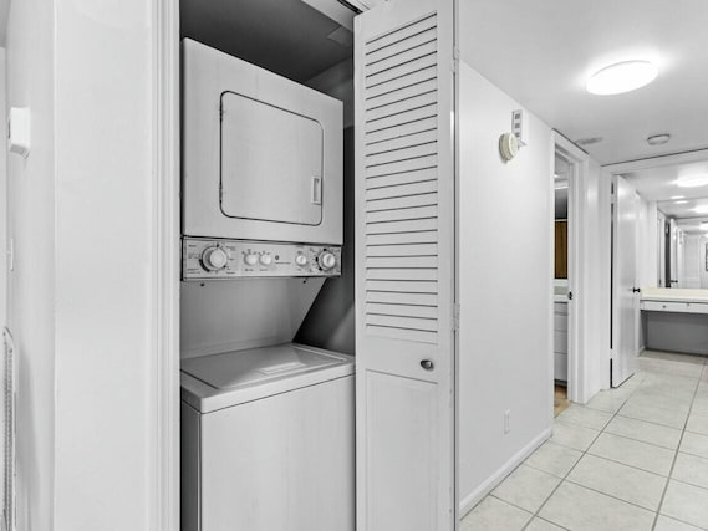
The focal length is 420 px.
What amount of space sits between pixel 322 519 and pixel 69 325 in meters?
0.97

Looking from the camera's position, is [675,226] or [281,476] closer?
[281,476]

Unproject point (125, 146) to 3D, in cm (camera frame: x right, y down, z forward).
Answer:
(-49, -26, 92)

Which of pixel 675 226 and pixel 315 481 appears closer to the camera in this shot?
pixel 315 481

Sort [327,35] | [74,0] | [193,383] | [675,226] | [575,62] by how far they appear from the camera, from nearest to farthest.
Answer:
1. [74,0]
2. [193,383]
3. [327,35]
4. [575,62]
5. [675,226]

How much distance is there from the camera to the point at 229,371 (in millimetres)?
1347

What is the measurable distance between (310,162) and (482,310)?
126 cm

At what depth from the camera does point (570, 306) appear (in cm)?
356

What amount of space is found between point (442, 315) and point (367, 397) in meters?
0.41

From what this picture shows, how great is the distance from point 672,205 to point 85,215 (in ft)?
23.0

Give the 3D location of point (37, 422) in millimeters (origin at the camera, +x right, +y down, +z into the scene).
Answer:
(-787, 392, 1079)

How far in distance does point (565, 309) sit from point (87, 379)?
4.07 metres

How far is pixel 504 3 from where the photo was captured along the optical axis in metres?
1.59

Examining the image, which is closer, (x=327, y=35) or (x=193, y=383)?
(x=193, y=383)

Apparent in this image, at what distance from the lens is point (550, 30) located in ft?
5.79

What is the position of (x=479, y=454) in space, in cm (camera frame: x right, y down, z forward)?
(66, 100, 218)

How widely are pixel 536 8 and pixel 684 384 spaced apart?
4219mm

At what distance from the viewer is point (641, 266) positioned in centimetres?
548

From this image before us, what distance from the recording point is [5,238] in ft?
6.86

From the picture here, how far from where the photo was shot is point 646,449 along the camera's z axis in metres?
2.70

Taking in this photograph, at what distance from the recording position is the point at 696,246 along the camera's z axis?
5941mm

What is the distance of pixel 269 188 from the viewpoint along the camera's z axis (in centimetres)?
134

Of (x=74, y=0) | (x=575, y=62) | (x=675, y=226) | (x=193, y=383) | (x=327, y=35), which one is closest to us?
(x=74, y=0)
